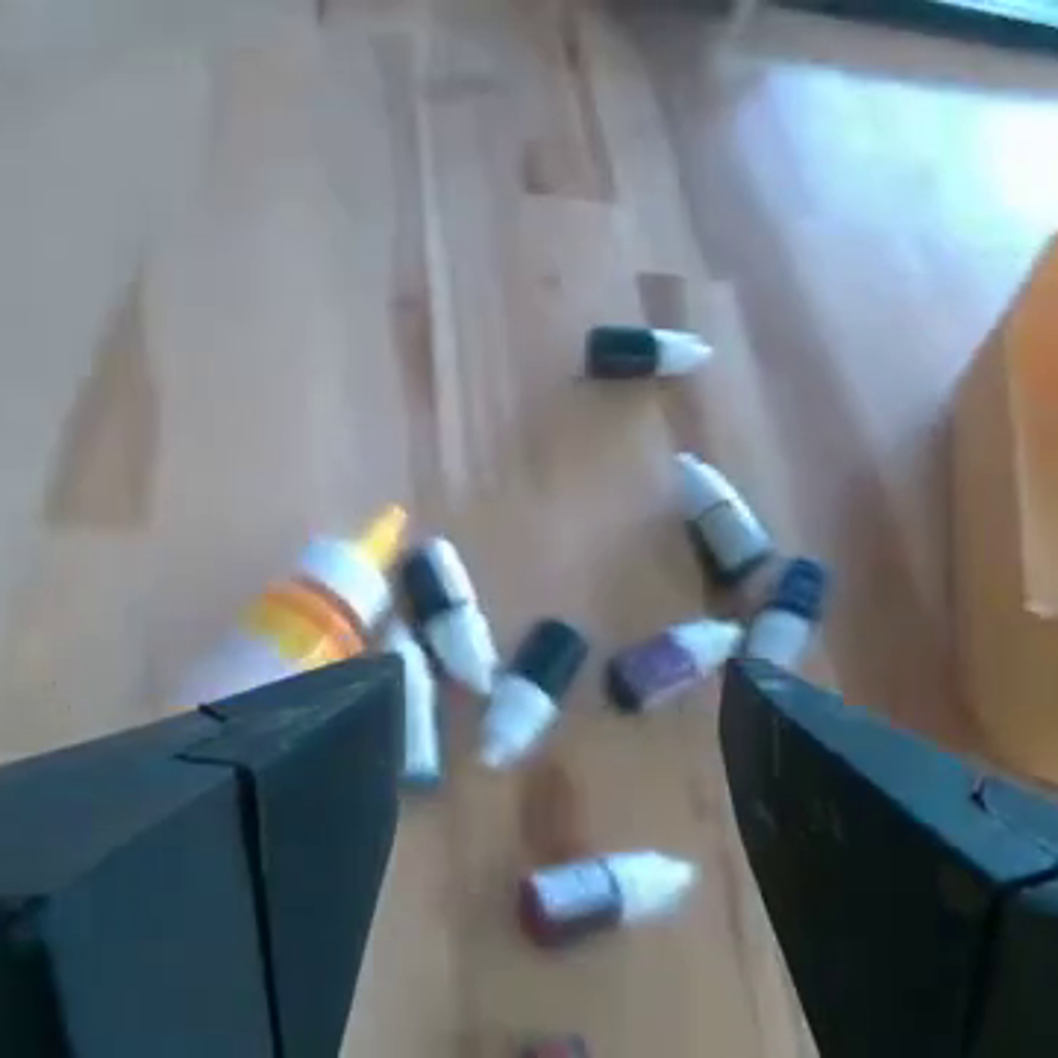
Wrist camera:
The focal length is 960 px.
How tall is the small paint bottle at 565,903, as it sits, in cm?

1.9

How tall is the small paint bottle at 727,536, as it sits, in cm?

1.9

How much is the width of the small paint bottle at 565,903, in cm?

1.8

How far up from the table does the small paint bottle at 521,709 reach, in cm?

1.6

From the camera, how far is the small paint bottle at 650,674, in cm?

29.0

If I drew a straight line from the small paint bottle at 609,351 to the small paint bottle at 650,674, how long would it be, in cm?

13.0

